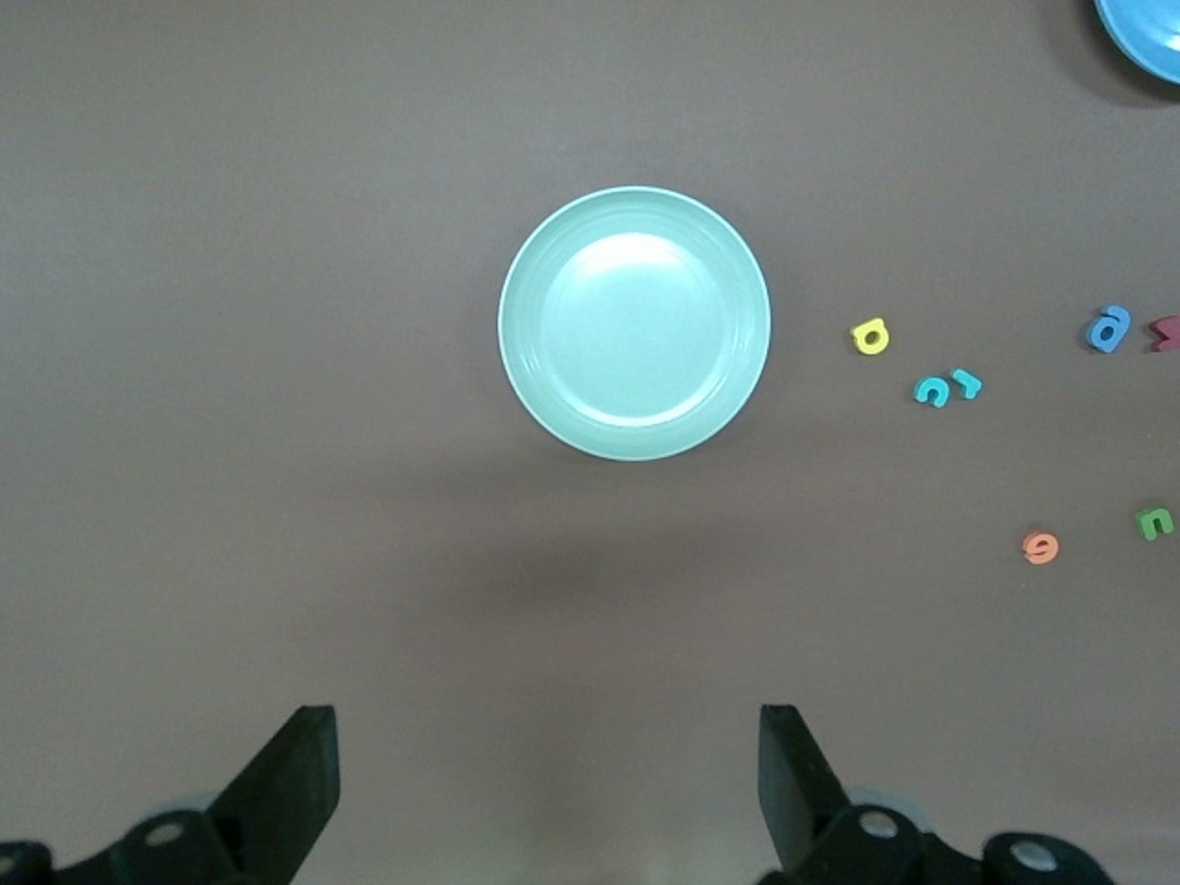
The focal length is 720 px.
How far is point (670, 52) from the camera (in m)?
0.505
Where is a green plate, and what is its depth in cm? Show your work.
Location: (633, 325)
Opposite edges: (635, 187), (635, 460)
Size in pixels = 460 − 187 = 273 px
Physical size ≈ 19.8 cm
Depth = focal length × physical size ÷ size in pixels = 720 × 19.8 ÷ 273 = 52.2 cm
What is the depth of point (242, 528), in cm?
57.3
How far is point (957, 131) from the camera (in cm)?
51.9
